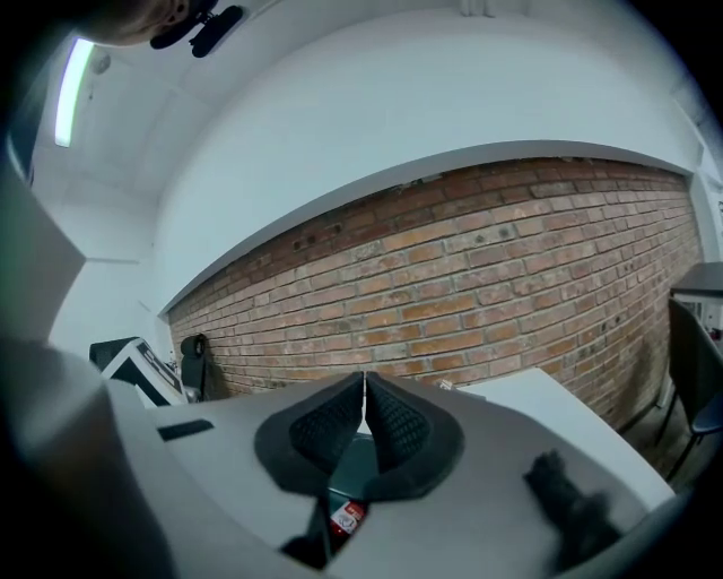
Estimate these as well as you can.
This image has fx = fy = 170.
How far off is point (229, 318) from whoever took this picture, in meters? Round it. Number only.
0.85
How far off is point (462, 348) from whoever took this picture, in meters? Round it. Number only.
0.48
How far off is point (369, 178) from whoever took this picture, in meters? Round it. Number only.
0.43
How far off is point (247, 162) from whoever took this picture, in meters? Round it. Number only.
0.60
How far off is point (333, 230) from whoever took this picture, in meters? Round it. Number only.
0.61
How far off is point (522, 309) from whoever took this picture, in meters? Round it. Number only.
0.42
